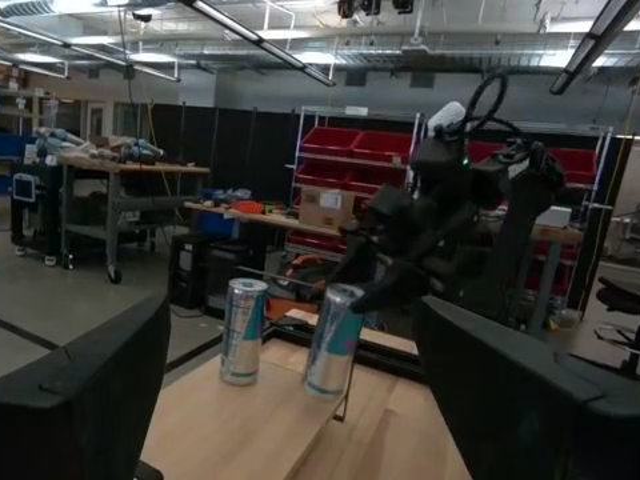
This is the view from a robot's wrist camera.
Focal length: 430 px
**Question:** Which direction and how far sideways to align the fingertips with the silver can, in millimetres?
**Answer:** Right 71 mm

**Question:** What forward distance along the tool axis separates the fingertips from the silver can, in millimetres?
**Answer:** 351 mm

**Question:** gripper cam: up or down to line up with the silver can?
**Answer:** Down

